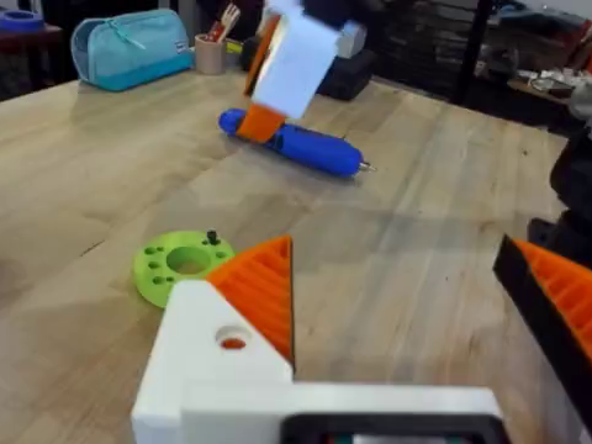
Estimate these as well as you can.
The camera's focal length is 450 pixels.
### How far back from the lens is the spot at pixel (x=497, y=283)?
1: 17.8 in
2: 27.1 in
1

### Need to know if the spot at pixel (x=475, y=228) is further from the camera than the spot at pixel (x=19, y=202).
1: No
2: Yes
2

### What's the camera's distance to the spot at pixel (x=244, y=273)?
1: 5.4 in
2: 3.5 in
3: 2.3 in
1

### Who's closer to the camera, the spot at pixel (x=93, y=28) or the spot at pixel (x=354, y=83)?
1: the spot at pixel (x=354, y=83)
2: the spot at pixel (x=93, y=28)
2

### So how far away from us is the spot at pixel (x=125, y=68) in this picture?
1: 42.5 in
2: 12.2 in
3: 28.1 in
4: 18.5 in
3

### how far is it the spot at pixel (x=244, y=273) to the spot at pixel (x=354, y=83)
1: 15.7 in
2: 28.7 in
2

